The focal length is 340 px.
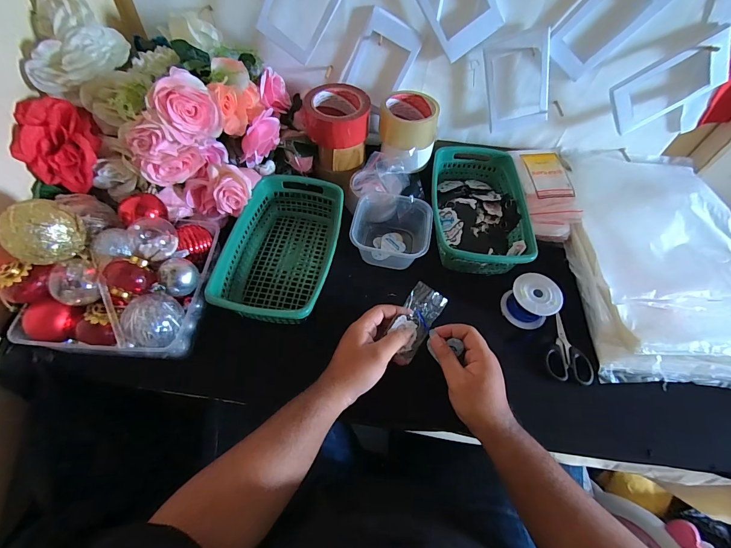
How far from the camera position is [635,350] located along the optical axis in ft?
1.50

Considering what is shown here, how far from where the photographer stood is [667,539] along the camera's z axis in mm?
644

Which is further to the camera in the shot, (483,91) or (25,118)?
(483,91)

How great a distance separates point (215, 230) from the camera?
1.625 feet

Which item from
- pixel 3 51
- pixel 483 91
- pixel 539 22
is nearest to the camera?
pixel 3 51

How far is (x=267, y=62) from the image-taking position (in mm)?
566

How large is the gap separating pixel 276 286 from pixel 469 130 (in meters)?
0.46

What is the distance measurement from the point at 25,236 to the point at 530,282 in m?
0.62

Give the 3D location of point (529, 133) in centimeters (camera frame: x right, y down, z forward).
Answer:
(30.3, -26.1, 63.1)

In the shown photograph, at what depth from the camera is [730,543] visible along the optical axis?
0.67m

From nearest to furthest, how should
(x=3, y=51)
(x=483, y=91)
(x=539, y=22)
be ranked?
(x=3, y=51) < (x=539, y=22) < (x=483, y=91)

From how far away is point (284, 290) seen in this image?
51.6 cm

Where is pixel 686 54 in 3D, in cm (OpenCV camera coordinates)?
(46.2, -31.7, 49.2)

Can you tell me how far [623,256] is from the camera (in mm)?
502

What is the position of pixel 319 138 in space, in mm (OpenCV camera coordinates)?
(-76, -224, 565)

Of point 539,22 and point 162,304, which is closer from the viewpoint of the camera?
point 162,304

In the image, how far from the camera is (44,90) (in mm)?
440

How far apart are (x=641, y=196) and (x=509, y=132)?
24.0 cm

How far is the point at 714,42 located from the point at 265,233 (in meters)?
0.70

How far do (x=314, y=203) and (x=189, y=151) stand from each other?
7.81 inches

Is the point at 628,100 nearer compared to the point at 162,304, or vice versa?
the point at 162,304

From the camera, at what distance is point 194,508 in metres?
0.31

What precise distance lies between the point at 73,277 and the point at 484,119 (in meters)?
0.67
